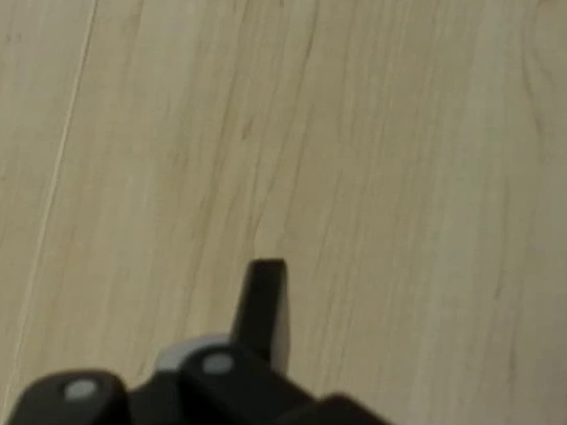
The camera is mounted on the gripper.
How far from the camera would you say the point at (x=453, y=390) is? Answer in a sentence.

The camera's distance to the point at (x=453, y=390) comes out to 19.8cm.

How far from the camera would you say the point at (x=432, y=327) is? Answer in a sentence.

The camera's distance to the point at (x=432, y=327) comes out to 20.8cm.

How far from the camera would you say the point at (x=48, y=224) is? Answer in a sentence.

The camera's distance to the point at (x=48, y=224) comes out to 40.2cm.

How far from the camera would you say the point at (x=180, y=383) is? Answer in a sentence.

The camera's distance to the point at (x=180, y=383) comes out to 11.2cm.

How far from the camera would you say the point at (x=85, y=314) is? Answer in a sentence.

The camera's distance to the point at (x=85, y=314) comes out to 35.5cm.

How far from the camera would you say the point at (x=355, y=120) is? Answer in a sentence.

The camera's distance to the point at (x=355, y=120) comes out to 24.7cm.

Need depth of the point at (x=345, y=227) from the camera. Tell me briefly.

The camera is separated from the point at (x=345, y=227) by 24.0cm.

